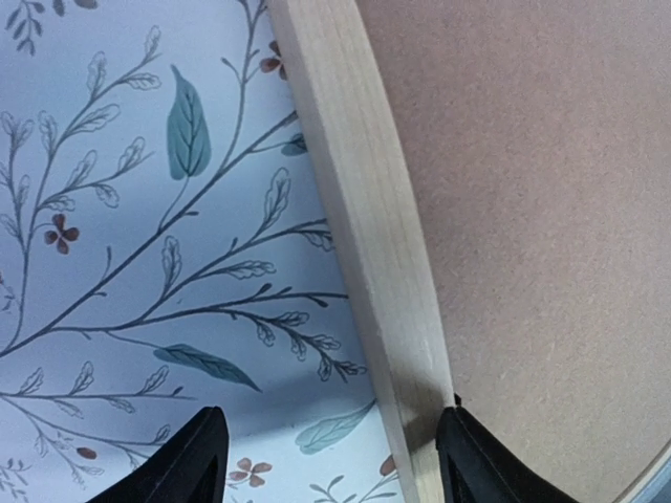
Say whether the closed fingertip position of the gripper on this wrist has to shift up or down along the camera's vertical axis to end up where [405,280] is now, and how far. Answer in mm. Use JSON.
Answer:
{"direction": "up", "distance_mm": 43}

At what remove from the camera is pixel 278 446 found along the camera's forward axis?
111 millimetres

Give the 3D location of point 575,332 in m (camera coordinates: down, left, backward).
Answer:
(0.038, -0.106, -0.129)

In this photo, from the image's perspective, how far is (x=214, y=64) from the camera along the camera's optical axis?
0.309 ft

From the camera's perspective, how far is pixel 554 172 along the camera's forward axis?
11.8 centimetres

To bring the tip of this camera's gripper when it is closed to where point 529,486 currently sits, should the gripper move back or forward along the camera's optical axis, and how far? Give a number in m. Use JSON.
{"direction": "back", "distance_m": 0.042}

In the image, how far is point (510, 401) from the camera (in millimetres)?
125

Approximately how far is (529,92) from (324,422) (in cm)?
14.3

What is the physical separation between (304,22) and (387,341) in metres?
0.085

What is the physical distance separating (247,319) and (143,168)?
55 mm

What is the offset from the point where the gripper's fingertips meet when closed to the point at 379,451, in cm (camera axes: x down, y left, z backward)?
(2.6, -1.7, -2.7)

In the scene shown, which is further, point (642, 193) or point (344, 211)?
point (642, 193)

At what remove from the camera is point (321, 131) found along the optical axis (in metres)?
0.085

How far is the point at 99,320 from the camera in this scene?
9.3 cm

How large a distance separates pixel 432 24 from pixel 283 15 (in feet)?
0.181

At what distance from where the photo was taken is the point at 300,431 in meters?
0.112

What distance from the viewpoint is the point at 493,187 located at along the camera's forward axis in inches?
4.45

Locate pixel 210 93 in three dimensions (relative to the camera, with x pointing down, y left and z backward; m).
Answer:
(-0.045, 0.036, -0.095)

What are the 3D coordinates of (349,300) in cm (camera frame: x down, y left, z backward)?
(1.7, -0.5, -11.0)

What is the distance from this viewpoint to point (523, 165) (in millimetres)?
115

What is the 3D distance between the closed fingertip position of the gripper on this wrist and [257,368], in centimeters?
3.0

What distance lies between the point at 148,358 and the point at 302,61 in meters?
0.097

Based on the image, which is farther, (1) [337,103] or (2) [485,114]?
(2) [485,114]

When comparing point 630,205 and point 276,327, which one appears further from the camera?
point 630,205

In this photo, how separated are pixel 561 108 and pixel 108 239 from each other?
0.555 feet

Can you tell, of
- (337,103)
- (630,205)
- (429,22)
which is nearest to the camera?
(337,103)

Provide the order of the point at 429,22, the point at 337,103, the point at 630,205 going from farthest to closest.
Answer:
the point at 630,205
the point at 429,22
the point at 337,103
